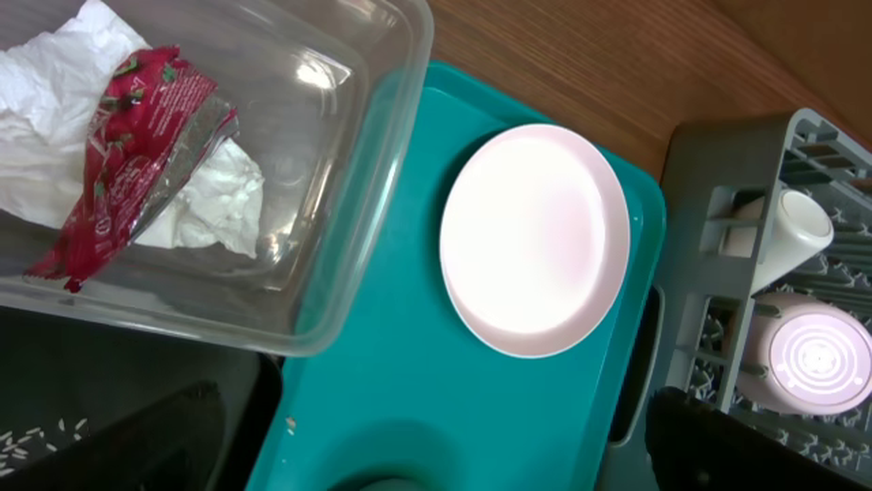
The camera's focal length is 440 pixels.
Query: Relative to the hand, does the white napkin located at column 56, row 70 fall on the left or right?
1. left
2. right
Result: 1
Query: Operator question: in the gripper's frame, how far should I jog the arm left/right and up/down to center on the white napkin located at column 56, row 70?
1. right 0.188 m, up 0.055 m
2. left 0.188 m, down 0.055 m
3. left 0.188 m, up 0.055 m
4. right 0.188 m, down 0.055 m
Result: 3
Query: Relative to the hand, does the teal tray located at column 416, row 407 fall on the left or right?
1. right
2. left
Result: 2
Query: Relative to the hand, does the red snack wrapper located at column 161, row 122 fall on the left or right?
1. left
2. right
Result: 1
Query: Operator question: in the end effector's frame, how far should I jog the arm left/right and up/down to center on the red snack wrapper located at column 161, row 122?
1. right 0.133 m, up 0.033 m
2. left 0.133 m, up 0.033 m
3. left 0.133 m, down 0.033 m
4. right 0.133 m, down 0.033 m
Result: 2
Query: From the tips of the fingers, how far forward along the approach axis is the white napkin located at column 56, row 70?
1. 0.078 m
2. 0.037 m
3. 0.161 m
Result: 3
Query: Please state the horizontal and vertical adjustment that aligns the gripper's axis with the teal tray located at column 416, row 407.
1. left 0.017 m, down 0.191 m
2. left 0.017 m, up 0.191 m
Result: 1
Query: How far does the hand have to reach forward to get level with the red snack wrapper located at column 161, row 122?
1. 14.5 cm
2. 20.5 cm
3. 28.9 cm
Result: 1
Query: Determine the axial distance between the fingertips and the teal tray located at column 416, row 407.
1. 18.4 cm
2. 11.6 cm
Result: 1
